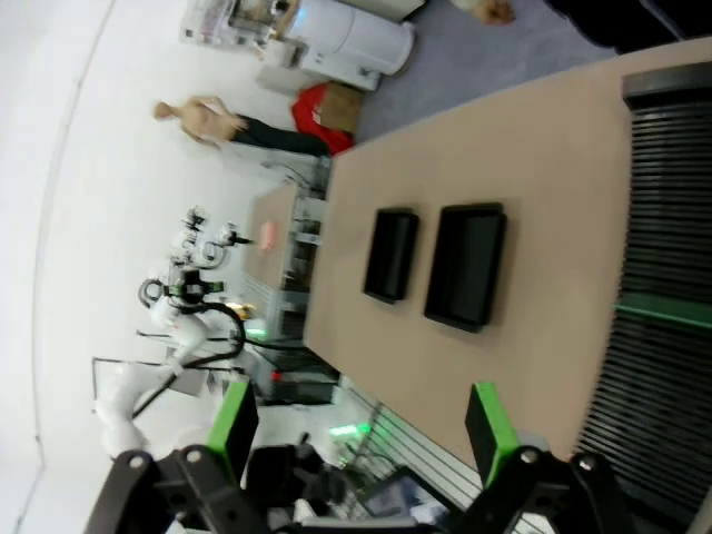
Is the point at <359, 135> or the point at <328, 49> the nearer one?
The point at <328, 49>
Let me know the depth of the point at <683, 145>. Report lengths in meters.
0.29 meters
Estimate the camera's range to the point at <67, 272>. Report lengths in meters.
2.87 meters
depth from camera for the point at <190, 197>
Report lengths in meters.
3.36 meters
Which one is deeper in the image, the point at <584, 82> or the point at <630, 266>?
The point at <584, 82>
